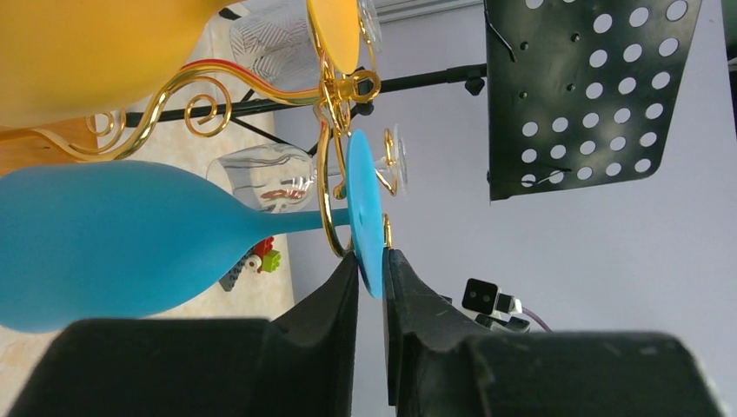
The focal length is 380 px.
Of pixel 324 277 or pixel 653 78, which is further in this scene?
pixel 324 277

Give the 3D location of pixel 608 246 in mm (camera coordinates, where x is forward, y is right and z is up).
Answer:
(777, 489, -79)

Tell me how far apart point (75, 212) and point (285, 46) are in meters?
0.212

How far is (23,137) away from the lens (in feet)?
1.029

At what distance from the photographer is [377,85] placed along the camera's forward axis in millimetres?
229

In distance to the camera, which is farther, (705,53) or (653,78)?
(705,53)

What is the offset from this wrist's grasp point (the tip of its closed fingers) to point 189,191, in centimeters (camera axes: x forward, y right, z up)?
(1.9, -8.4, 2.7)

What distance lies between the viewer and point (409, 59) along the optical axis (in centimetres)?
85.0

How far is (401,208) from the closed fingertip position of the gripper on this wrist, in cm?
72.3

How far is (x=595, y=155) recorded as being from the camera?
570 mm

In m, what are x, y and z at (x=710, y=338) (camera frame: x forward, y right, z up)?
(0.742, 0.671, -0.259)

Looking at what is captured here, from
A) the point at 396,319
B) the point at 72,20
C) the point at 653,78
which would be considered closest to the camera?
the point at 396,319

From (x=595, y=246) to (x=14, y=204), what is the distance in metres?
0.883

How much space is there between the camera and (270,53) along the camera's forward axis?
1.025ft

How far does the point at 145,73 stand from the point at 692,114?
0.938 metres

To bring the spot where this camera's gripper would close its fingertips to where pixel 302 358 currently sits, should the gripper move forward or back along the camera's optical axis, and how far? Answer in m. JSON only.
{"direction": "back", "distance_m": 0.105}

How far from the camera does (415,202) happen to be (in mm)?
862

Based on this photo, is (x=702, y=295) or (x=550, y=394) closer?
(x=550, y=394)

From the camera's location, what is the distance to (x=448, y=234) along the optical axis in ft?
2.785

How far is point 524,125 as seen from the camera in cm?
55.0

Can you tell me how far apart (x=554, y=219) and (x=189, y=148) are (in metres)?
0.712

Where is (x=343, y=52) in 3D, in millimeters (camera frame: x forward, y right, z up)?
(153, -13, 64)

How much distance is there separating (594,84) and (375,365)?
73.6 cm

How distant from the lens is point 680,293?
751mm

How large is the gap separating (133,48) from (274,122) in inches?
31.35

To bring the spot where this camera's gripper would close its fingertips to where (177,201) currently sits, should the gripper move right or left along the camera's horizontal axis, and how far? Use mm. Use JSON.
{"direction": "left", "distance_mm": 86}

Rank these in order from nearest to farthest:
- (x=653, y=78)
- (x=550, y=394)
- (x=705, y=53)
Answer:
(x=550, y=394) → (x=653, y=78) → (x=705, y=53)
